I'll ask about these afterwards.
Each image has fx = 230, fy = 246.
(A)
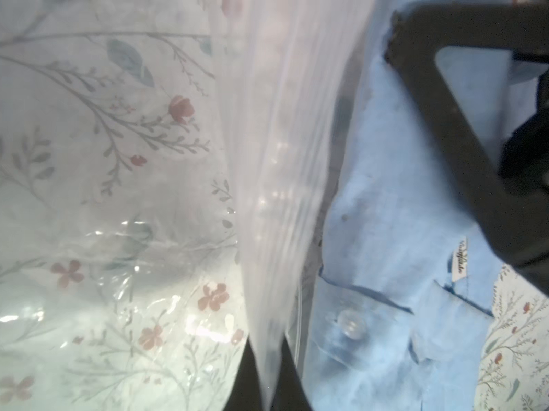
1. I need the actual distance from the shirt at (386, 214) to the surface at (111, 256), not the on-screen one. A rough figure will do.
From the shirt at (386, 214) to the surface at (111, 256) it is 5 in.
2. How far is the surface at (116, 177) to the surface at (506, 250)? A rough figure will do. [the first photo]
Straight-line distance, the surface at (116, 177) to the surface at (506, 250): 6 in.
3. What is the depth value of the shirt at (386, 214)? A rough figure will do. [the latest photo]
The shirt at (386, 214) sits 4 in from the camera.
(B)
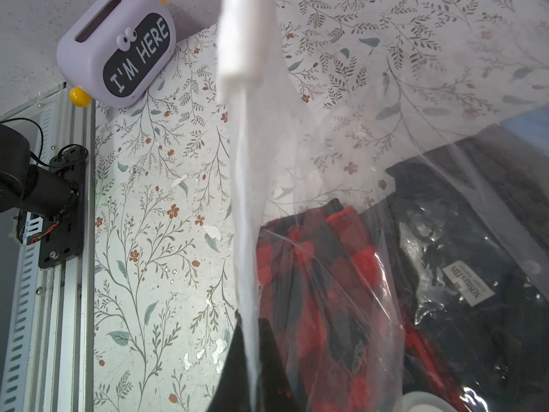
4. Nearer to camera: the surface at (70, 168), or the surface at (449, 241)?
Of the two, the surface at (70, 168) and the surface at (449, 241), the one nearest the camera is the surface at (449, 241).
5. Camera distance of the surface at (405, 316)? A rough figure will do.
The estimated depth of the surface at (405, 316) from the camera is 9 in.
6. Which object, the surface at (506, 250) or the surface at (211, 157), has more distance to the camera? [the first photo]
Measured from the camera, the farther of the surface at (506, 250) and the surface at (211, 157) is the surface at (211, 157).
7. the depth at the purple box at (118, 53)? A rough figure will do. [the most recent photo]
The purple box at (118, 53) has a depth from the camera of 14 in.
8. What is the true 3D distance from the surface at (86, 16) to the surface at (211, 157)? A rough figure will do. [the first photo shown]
The 3D distance between the surface at (86, 16) and the surface at (211, 157) comes to 3 in.
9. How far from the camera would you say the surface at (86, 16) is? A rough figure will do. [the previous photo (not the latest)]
Along the camera's viewing axis, the surface at (86, 16) is 4 in out.
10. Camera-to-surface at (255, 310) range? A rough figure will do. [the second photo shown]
The surface at (255, 310) is at a depth of 3 in.
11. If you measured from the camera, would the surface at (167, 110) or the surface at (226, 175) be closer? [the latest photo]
Of the surface at (167, 110) and the surface at (226, 175), the one in front from the camera's view is the surface at (226, 175).
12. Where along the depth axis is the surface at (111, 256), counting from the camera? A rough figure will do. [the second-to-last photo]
The camera sees the surface at (111, 256) at a depth of 4 in.
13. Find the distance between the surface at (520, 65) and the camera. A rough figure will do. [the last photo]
The surface at (520, 65) lies at roughly 12 in from the camera.
